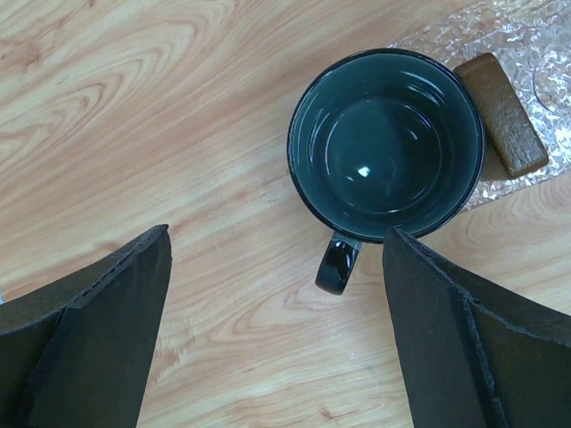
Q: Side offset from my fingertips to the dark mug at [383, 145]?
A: Right 0.067 metres
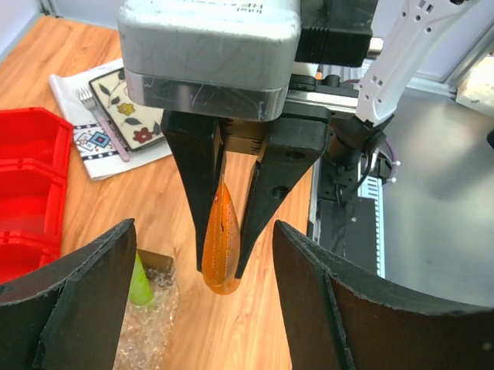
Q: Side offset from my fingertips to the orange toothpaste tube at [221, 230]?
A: Right 0.008 metres
